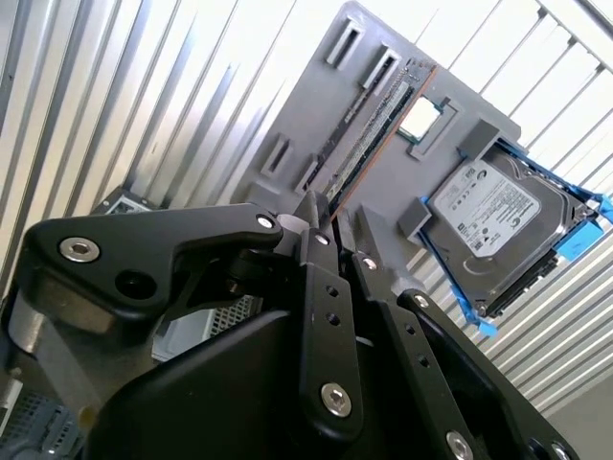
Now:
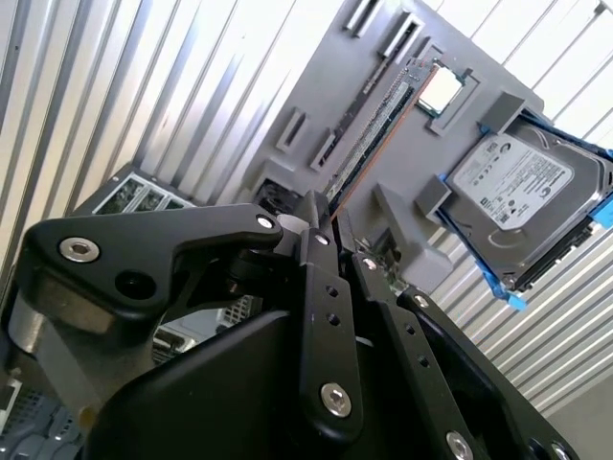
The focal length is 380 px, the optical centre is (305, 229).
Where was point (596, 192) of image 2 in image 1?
[560, 225]
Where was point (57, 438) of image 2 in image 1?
[51, 452]
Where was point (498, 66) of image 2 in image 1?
[475, 95]
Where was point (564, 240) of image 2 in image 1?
[531, 270]
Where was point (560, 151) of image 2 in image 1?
[530, 183]
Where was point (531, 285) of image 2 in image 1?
[501, 311]
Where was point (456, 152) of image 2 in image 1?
[437, 176]
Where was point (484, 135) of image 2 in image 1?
[463, 160]
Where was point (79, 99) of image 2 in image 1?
[70, 126]
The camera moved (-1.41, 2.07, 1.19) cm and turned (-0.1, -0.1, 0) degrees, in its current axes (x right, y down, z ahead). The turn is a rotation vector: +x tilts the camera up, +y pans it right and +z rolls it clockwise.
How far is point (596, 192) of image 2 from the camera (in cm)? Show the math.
Match in image 1: (560, 225)
Lens distortion: small
With the camera's turn undone = (560, 225) rotated by (0.1, 0.1, 0) degrees = (561, 224)
Parallax in x = 561 - 596 = -35 px
Pixels from centre = 561 - 305 = 256 px
Depth = (focal length × move right - pixels from centre × move ahead) / parallax = (380 × (-1.41) - 256 × 1.19) / (-35) = (-535.8 - 304.64) / (-35) = -840.44 / (-35) = 24.0 cm
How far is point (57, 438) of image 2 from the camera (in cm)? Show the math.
Match in image 1: (51, 452)
Lens distortion: small
With the camera's turn undone = (51, 452) rotated by (0.1, 0.1, 0) degrees = (52, 451)
Parallax in y = 451 - 438 = 13 px
Pixels from centre = 451 - 229 = 222 px
Depth = (focal length × move down - pixels from centre × move ahead) / parallax = (380 × 2.07 - 222 × 1.19) / 13 = (786.6 - 264.18) / 13 = 522.42 / 13 = 40.2 cm
